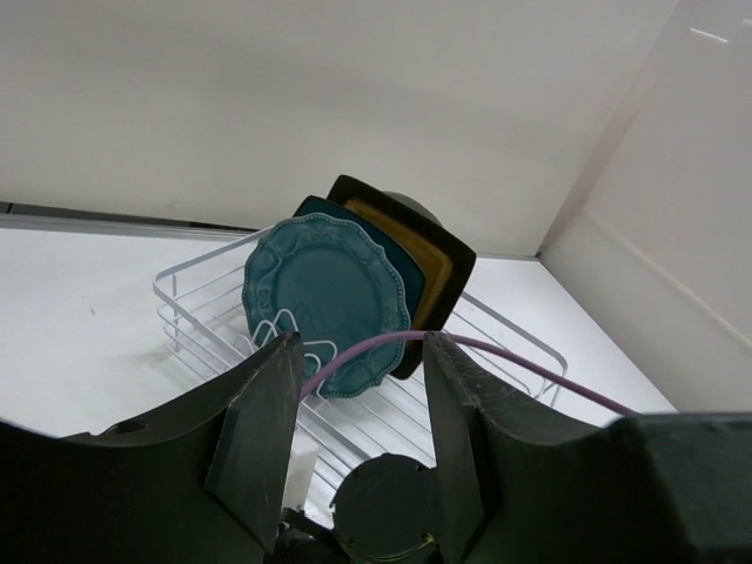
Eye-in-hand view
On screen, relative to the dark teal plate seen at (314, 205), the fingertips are lower.
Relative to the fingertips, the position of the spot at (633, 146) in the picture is higher.
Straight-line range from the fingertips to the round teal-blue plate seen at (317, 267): 348 mm.
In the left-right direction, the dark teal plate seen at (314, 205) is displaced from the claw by 65 mm to the left.
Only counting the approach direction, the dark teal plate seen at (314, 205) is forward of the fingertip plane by 308 mm.
